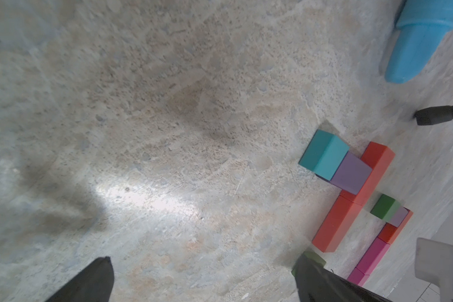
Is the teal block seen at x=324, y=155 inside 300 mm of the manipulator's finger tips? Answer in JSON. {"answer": true}
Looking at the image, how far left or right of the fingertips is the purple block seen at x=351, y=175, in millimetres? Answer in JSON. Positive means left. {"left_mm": -130}
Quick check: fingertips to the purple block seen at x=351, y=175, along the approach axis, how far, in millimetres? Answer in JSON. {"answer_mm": 86}
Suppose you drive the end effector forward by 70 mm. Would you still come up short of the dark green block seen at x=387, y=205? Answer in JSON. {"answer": true}
